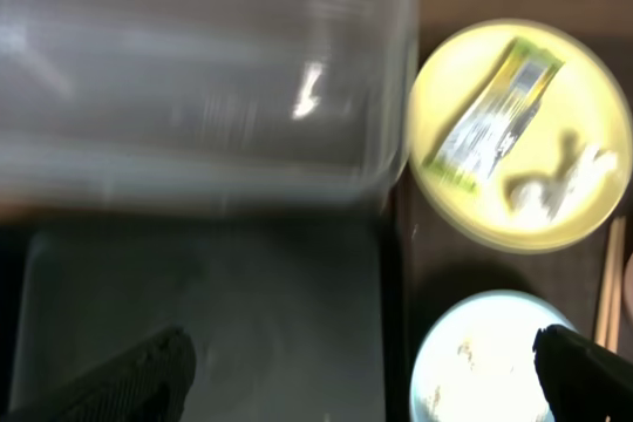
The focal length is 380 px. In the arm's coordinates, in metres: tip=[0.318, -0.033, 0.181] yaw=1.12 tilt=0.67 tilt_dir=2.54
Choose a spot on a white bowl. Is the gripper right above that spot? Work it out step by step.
White bowl: at (502, 315)
Going straight down, the gripper lands at: (330, 309)
Gap right in the picture ≈ 0.128 m
Gap up in the picture ≈ -0.005 m
Picture right, in the arm's axes = (cos(yaw), sin(yaw)) = (cos(1.12), sin(1.12)) = (0.436, 0.900)
Picture up, in the arm's axes = (-sin(yaw), cos(yaw)) = (-0.900, 0.436)
Move = gap right × picture right + gap up × picture up = 0.128 × (0.436, 0.900) + (-0.005) × (-0.900, 0.436) = (0.060, 0.113) m
Goal = tip + move = (0.318, -0.033) + (0.060, 0.113) = (0.378, 0.080) m
Length of the move = √(0.060² + 0.113²) = 0.128 m
Lined up (within 0.02 m)? 0.128 ≥ 0.02, so no
